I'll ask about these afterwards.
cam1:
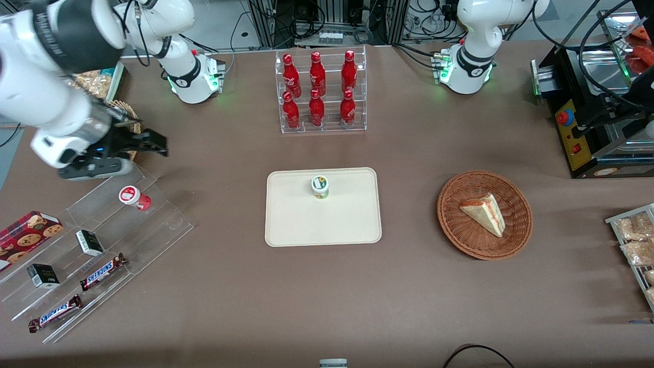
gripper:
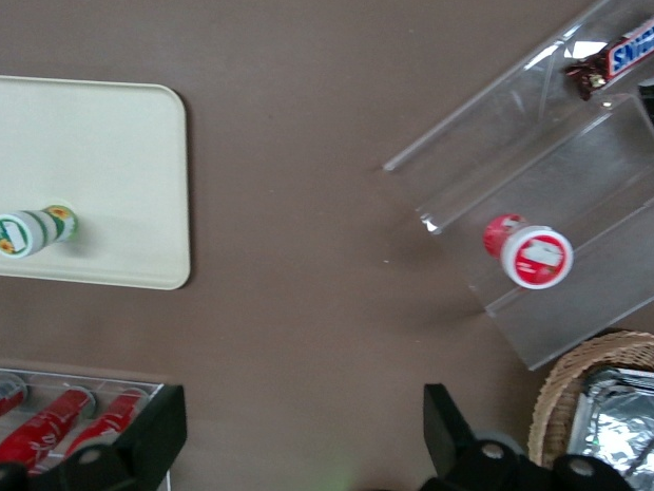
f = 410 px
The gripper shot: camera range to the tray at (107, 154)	529 millimeters
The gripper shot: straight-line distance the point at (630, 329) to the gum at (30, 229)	768 millimeters
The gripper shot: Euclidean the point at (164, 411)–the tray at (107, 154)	501 millimeters
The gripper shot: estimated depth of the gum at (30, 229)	482 millimeters
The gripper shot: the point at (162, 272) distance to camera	566 millimeters
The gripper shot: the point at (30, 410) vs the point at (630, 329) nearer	The point at (630, 329)
